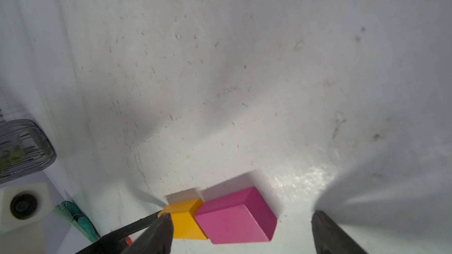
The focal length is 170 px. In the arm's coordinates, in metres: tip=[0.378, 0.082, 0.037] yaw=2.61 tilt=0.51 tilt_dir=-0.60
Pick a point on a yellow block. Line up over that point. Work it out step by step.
Yellow block: pixel (181, 211)
Where the gripper would land: (250, 207)
Offset right in the picture ≈ -0.062 m
Offset up in the picture ≈ -0.038 m
Picture right, in the arm's axes = (cos(yaw), sin(yaw)) = (cos(2.61), sin(2.61)) = (-0.862, 0.507)
Picture up, in the arm's axes = (-sin(yaw), cos(yaw)) = (-0.507, -0.862)
Move = offset right × picture right + offset up × picture up = -0.062 × (-0.862, 0.507) + (-0.038) × (-0.507, -0.862) = (0.073, 0.001) m
New position = tip + move = (0.378, 0.082) + (0.073, 0.001) = (0.451, 0.083) m
Distance to move = √(0.073² + 0.001²) = 0.073 m
Lined up before the move (within 0.02 m)? 0.073 ≥ 0.02, so no
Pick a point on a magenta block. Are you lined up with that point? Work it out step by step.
Magenta block: pixel (236, 218)
Where the gripper would land: (250, 207)
Offset right in the picture ≈ -0.008 m
Offset up in the picture ≈ -0.012 m
Picture right, in the arm's axes = (cos(yaw), sin(yaw)) = (cos(2.61), sin(2.61)) = (-0.862, 0.507)
Picture up, in the arm's axes = (-sin(yaw), cos(yaw)) = (-0.507, -0.862)
Move = offset right × picture right + offset up × picture up = -0.008 × (-0.862, 0.507) + (-0.012) × (-0.507, -0.862) = (0.013, 0.006) m
New position = tip + move = (0.378, 0.082) + (0.013, 0.006) = (0.391, 0.088) m
Distance to move = √(0.013² + 0.006²) = 0.014 m
Lined up (within 0.02 m)? 0.014 < 0.02, so yes
